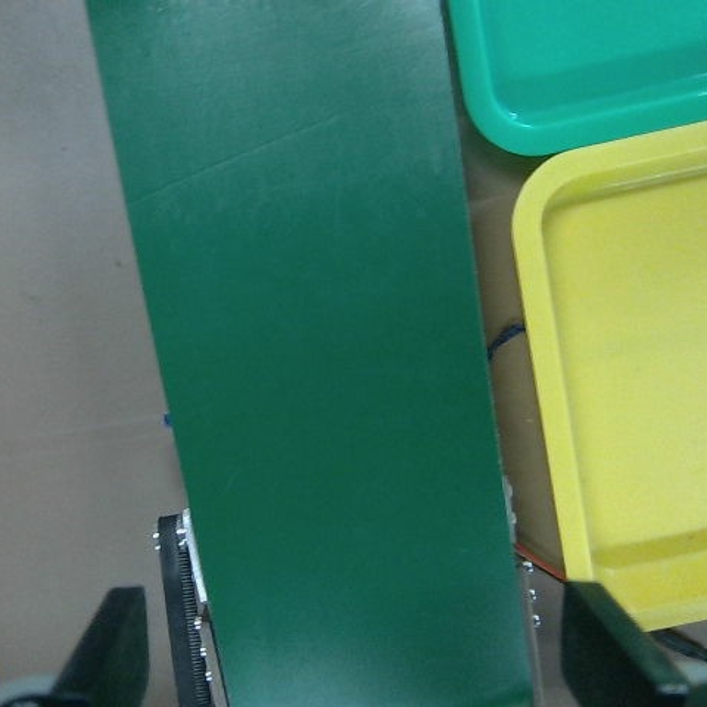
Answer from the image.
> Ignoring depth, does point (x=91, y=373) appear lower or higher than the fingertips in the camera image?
higher
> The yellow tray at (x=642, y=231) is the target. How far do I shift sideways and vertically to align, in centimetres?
right: 17.2 centimetres, then up: 10.4 centimetres
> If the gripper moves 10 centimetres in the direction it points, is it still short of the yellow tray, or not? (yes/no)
yes
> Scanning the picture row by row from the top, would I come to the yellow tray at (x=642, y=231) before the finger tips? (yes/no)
yes
